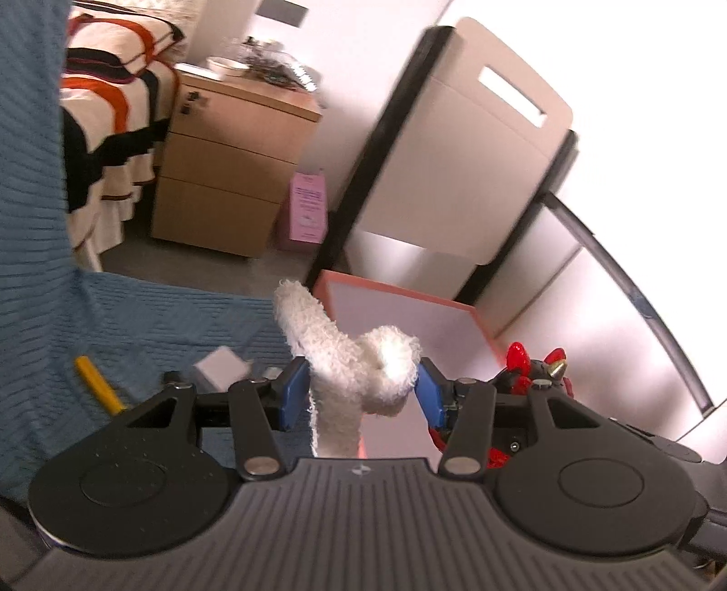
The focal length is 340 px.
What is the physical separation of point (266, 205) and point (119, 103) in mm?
642

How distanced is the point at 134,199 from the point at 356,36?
1085mm

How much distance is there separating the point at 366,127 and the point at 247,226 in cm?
74.7

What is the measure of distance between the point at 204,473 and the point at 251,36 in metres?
1.54

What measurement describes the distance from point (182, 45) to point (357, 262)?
45.09 inches

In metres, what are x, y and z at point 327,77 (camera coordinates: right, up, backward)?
(-0.151, 0.892, -1.273)

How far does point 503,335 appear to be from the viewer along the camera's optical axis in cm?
65.7

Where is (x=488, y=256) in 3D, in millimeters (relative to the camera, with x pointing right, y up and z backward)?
(256, 56, -660)

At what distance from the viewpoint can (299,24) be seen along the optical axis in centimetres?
109.3

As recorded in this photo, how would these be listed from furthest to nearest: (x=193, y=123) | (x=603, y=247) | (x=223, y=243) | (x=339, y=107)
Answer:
(x=339, y=107) > (x=223, y=243) > (x=193, y=123) > (x=603, y=247)

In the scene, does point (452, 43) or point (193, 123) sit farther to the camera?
point (193, 123)

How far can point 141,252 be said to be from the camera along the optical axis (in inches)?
40.47

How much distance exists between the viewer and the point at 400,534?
0.04 metres

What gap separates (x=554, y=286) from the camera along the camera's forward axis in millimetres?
571

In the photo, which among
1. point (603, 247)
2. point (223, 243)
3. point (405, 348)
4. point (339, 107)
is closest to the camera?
point (405, 348)

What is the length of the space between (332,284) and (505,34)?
0.93 meters

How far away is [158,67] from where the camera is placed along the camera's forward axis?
0.77 meters

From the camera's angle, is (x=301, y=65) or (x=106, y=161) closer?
(x=106, y=161)

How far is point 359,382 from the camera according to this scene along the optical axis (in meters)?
0.13

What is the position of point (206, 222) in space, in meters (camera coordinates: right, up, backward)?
(-0.560, 0.217, -1.116)

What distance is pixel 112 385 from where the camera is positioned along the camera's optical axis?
0.34 m

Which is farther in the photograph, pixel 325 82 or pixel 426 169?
pixel 325 82

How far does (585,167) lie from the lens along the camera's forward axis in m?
0.54
